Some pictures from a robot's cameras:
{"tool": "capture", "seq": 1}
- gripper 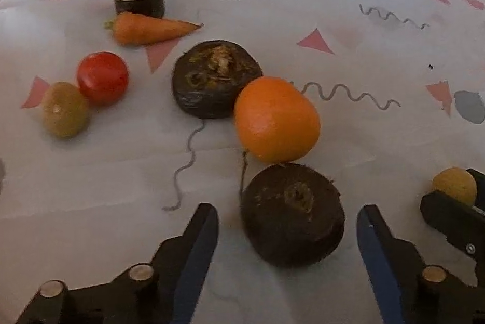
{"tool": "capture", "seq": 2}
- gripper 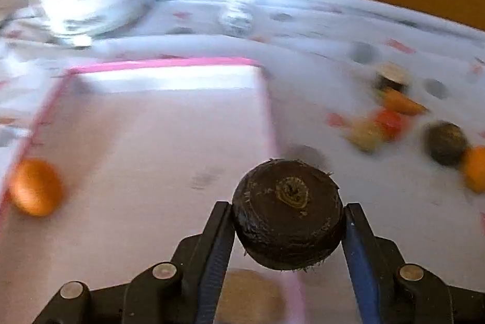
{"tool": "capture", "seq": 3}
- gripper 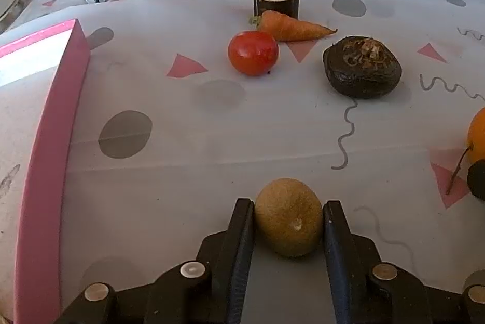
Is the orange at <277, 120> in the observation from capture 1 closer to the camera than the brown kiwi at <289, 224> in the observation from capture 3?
no
